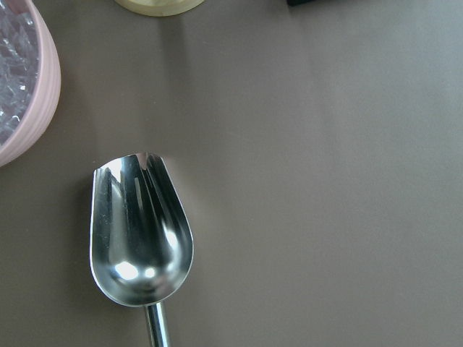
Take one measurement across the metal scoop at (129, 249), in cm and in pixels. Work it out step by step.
Actual size ≈ 9.7 cm
Endpoints: (90, 249), (192, 249)
Apparent size = 192 - 90 = 102 px
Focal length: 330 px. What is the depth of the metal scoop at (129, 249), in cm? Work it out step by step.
Depth = focal length × actual size / apparent size = 330 × 9.7 / 102 = 31.4 cm
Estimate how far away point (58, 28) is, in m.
0.36
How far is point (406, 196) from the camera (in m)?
0.35
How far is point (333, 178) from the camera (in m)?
0.35
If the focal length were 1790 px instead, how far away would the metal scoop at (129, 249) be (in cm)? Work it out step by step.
Depth = focal length × actual size / apparent size = 1790 × 9.7 / 102 = 170.2 cm
